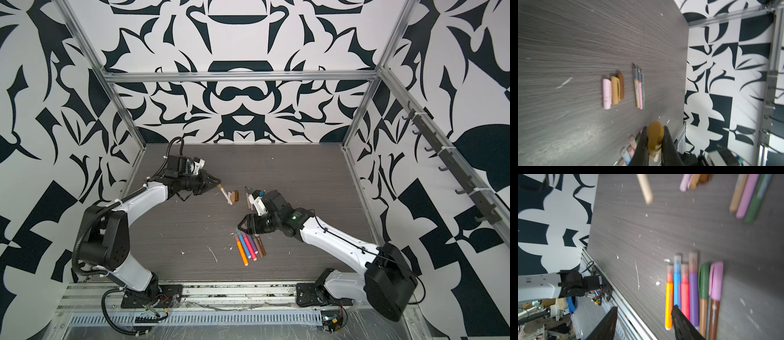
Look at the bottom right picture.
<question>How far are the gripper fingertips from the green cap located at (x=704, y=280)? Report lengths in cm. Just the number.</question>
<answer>12.7</answer>
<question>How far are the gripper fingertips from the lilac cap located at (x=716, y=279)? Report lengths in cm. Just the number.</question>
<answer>13.1</answer>
